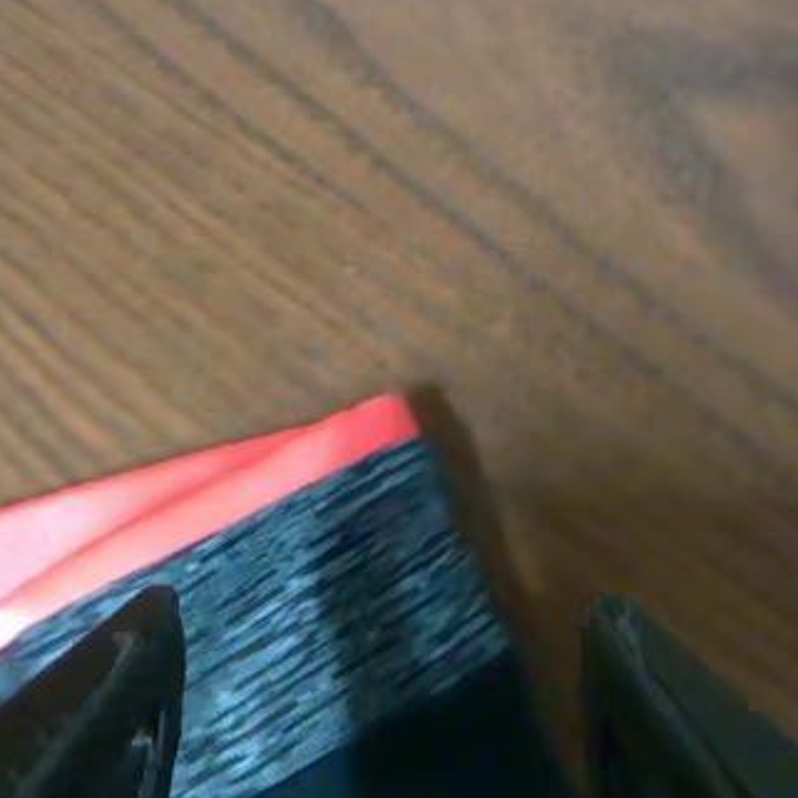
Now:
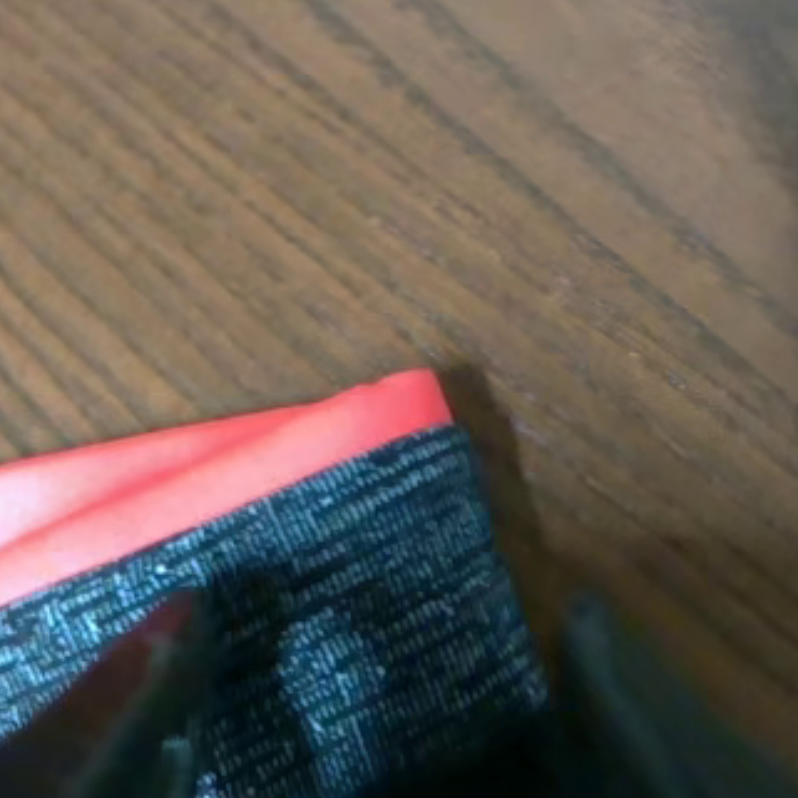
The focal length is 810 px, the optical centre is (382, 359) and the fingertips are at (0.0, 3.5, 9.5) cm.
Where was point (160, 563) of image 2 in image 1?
[191, 562]
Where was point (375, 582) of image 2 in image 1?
[364, 565]
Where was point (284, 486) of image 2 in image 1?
[286, 495]
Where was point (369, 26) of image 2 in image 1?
[336, 104]
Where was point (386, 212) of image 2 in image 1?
[359, 263]
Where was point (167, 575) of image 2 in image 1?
[197, 571]
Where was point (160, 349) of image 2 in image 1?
[178, 387]
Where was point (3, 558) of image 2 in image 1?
[66, 566]
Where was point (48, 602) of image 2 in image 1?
[104, 600]
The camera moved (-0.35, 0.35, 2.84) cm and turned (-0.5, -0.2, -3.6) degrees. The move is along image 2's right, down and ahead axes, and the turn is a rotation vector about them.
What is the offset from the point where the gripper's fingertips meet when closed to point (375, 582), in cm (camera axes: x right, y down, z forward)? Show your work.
Match in image 1: (364, 565)
Lens distortion: small
Without the rotation = (364, 565) rotated by (0.5, 0.2, 3.6) degrees = (354, 556)
Shift in y = 556 - 582 = -26 px
Pixels from centre = 556 - 359 = 197 px
Depth = (focal length * move down - pixels from centre * move ahead) / shift = (810 * 0.35 - 197 * 2.84) / (-26) = (283.5 - 559.48) / (-26) = -275.98 / (-26) = 10.6 cm
Right of the camera = (x - centre x) * depth / focal length = (375 - 382) * 10.6 / 810 = -0.1 cm
Down from the camera = (y - centre y) * depth / focal length = (582 - 359) * 10.6 / 810 = 2.9 cm
From the fingertips = (right, down, depth) - fingertips = (-0.1, 2.9, 10.6) - (0.0, 3.5, 9.5) = (-0.1, -0.6, 1.1) cm
If I closed now, would that point be between the fingertips? maybe
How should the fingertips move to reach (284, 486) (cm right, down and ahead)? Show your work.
Match in image 1: (286, 495)
Lens distortion: small
Without the rotation = (286, 495) rotated by (0.5, 0.2, 3.6) degrees = (281, 481)
Shift in y = 481 - 486 = -5 px, too small to triangulate
Depth ~ 10.9 cm
Right of the camera = (x - centre x) * depth / focal length = (284 - 382) * 10.9 / 810 = -1.3 cm
Down from the camera = (y - centre y) * depth / focal length = (486 - 359) * 10.9 / 810 = 1.7 cm
From the fingertips = (right, down, depth) - fingertips = (-1.3, 1.7, 10.9) - (0.0, 3.5, 9.5) = (-1.3, -1.8, 1.4) cm
If I closed now, would that point be between the fingertips? no
